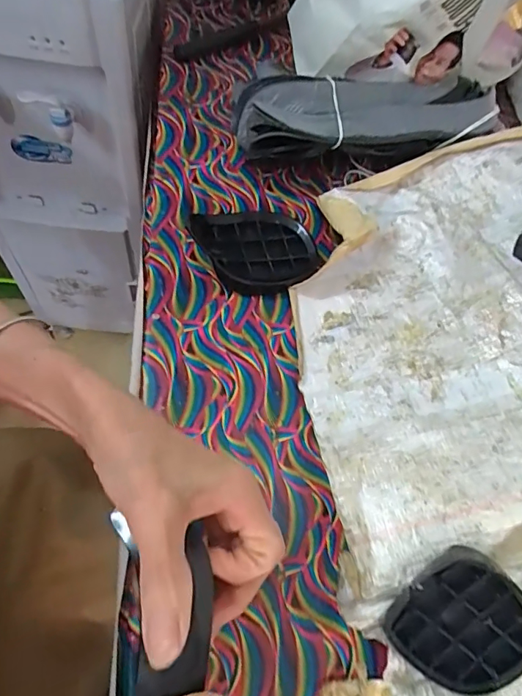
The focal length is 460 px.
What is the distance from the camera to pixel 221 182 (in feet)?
1.68

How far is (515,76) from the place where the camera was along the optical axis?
2.209 feet

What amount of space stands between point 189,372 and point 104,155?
46.0 centimetres

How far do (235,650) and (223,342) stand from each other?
0.24 meters

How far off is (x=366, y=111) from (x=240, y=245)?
206mm

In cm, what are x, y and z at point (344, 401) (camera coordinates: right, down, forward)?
(7.4, 4.7, 39.9)

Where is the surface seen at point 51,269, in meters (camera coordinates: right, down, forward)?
(-0.400, -0.150, 0.899)

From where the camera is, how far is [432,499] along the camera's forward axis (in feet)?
1.08

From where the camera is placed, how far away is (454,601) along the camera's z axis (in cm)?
30.7

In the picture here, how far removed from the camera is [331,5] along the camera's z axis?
21.04 inches

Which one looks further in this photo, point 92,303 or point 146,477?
point 92,303

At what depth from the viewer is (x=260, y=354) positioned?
1.387 feet

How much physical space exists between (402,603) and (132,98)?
64.6 centimetres

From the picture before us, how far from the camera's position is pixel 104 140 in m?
0.67

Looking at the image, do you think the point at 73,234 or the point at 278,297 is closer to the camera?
the point at 278,297

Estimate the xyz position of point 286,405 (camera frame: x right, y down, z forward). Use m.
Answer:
(0.023, 0.051, 0.400)

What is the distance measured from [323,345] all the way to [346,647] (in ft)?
0.79

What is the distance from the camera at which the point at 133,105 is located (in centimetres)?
62.7

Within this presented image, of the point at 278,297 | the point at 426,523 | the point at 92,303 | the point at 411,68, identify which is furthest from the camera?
the point at 92,303

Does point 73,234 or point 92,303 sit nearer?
point 73,234

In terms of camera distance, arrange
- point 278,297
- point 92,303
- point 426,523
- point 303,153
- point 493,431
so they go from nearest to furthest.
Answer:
point 426,523
point 493,431
point 278,297
point 303,153
point 92,303

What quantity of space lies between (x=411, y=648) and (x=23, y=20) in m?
0.67

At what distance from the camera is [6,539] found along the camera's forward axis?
0.40m
